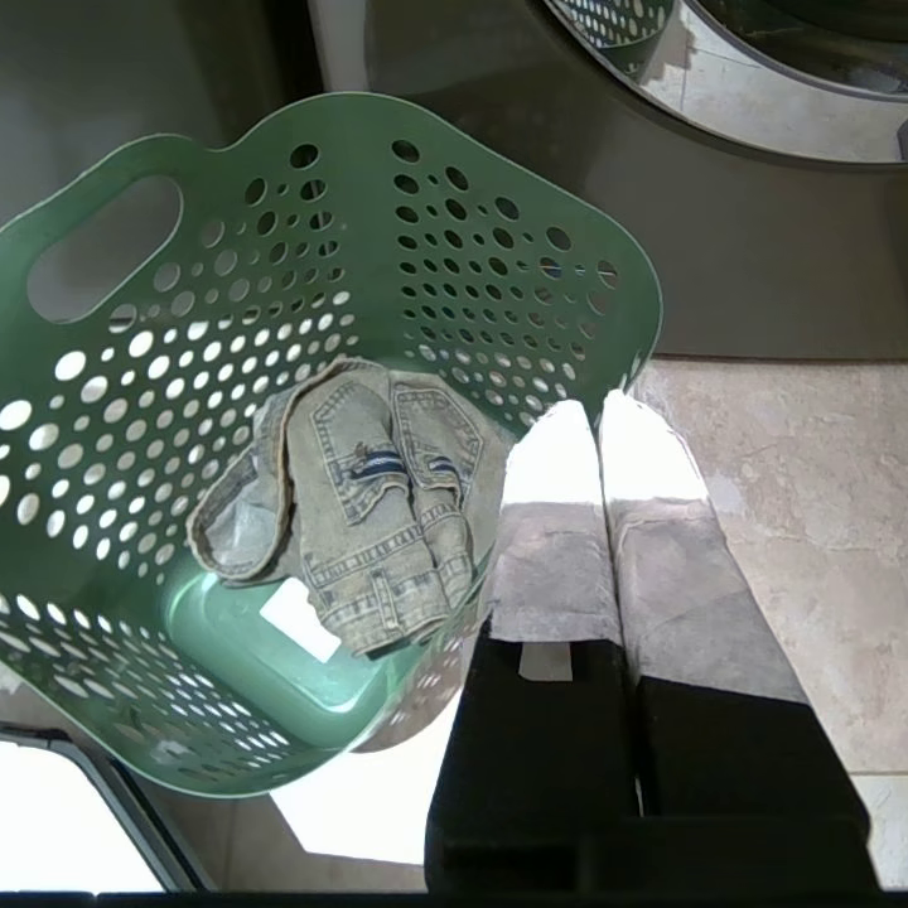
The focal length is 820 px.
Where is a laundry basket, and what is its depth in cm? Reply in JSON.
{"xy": [370, 244], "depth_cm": 60.5}
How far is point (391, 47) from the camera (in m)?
0.47
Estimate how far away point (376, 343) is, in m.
0.71
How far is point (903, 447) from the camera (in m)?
0.78
